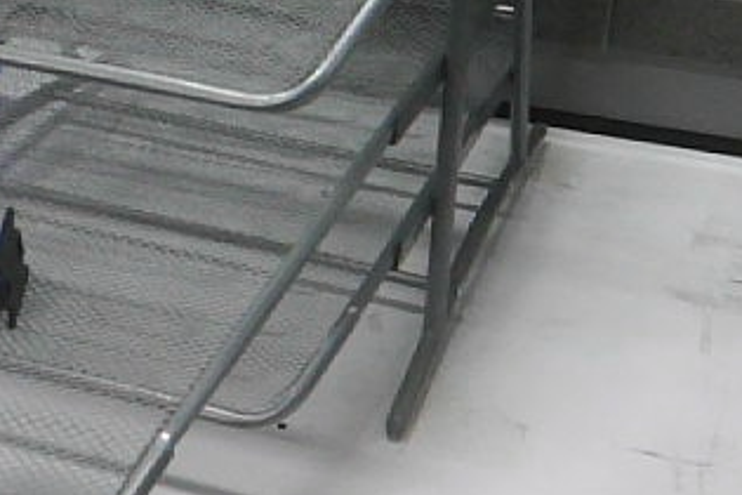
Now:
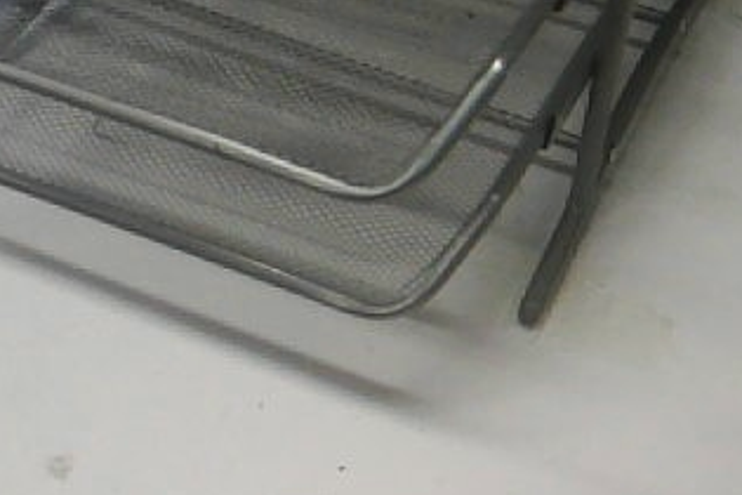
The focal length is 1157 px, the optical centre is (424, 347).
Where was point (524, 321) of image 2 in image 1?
[391, 435]
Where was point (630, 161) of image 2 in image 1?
[476, 301]
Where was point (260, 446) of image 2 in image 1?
out of view
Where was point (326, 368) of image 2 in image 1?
[207, 491]
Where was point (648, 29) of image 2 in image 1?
[478, 194]
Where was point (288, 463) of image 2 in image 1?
out of view
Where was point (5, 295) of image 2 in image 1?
out of view
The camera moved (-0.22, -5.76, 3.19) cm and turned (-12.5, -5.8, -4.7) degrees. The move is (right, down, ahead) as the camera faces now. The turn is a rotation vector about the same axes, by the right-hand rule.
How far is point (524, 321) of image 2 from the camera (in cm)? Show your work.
In image 1: (391, 435)
Lens distortion: small
Corrected for the turn = (391, 435) rotated by (12.5, 5.8, 4.7) degrees = (512, 183)
Parallax in y = 183 - 321 = -138 px
Pixels from centre = 183 - 347 = -164 px
Depth = (focal length * move down - pixels from centre * move ahead) / parallax = (1157 * (-5.76) - (-164) * 3.19) / (-138) = (-6664.32 - (-523.16)) / (-138) = -6141.16 / (-138) = 44.5 cm
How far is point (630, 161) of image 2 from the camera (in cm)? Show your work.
In image 1: (476, 301)
Lens distortion: small
Corrected for the turn = (476, 301) rotated by (12.5, 5.8, 4.7) degrees = (613, 50)
Parallax in y = 50 - 161 = -111 px
Pixels from centre = 50 - 347 = -297 px
Depth = (focal length * move down - pixels from centre * move ahead) / parallax = (1157 * (-5.76) - (-297) * 3.19) / (-111) = (-6664.32 - (-947.43)) / (-111) = -5716.89 / (-111) = 51.5 cm
